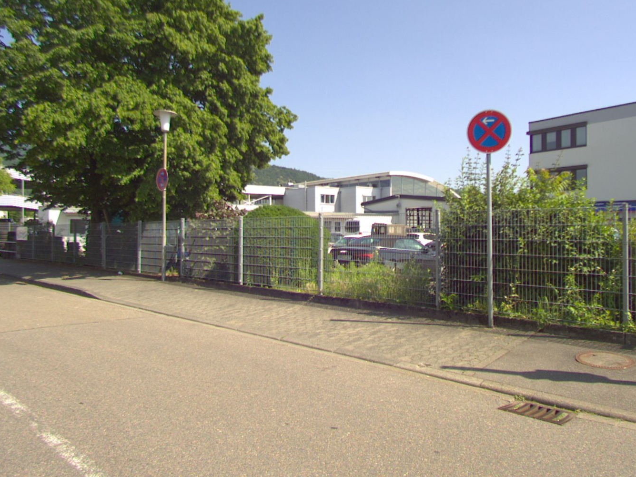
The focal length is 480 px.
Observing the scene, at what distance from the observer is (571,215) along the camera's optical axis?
645 cm

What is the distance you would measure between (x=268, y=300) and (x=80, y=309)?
374 cm

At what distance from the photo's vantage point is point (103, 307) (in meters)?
10.0

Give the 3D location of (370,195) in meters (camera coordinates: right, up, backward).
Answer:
(8.33, 6.63, -75.20)

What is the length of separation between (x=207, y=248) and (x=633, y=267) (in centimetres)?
927

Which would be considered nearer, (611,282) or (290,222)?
(611,282)

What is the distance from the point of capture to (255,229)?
1097 centimetres

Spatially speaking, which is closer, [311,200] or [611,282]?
[611,282]

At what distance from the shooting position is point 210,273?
12390 mm

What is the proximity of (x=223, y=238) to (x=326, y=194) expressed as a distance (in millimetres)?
62332

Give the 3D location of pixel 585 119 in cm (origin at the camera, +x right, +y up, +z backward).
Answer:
(2188, 947, -3817)

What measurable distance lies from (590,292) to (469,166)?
250 cm

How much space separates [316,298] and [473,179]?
3.52 metres

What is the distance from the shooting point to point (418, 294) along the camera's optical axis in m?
7.65

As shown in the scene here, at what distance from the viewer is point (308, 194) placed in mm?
74563

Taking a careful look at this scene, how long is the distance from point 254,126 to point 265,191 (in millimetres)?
59654

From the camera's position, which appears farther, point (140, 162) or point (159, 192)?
point (140, 162)

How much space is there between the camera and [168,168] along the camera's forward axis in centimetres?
1410

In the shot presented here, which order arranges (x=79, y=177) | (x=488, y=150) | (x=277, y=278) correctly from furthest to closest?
(x=79, y=177), (x=277, y=278), (x=488, y=150)

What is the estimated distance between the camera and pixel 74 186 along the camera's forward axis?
56.0 ft

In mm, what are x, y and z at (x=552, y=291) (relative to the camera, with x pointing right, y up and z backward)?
(3414, -748, -6879)

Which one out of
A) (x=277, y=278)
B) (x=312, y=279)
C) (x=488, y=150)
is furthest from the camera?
(x=277, y=278)

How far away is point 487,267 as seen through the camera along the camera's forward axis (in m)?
7.12
